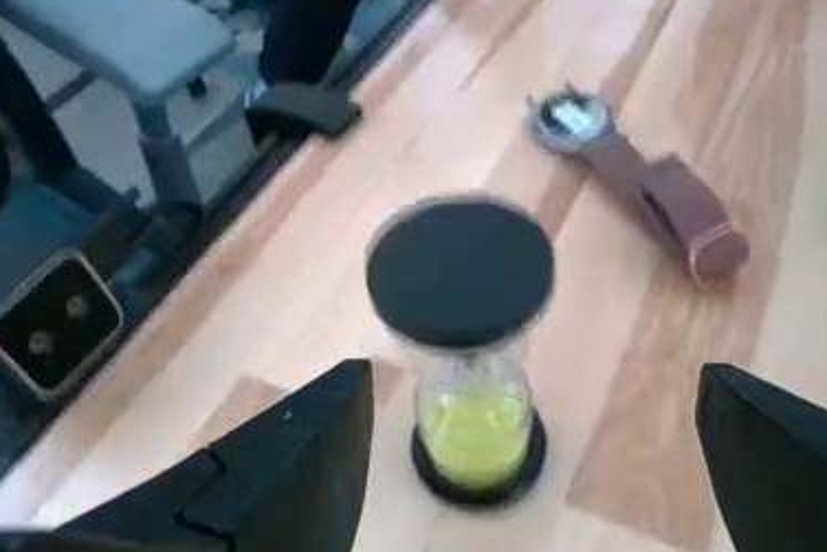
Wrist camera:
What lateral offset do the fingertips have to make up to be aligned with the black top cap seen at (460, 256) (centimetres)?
1.3 cm to the left
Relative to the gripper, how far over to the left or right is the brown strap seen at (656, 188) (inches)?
2.6 in to the right
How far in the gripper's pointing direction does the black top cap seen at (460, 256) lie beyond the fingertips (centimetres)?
approx. 7.0 cm
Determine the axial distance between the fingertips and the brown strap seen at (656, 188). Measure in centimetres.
approx. 19.1 cm
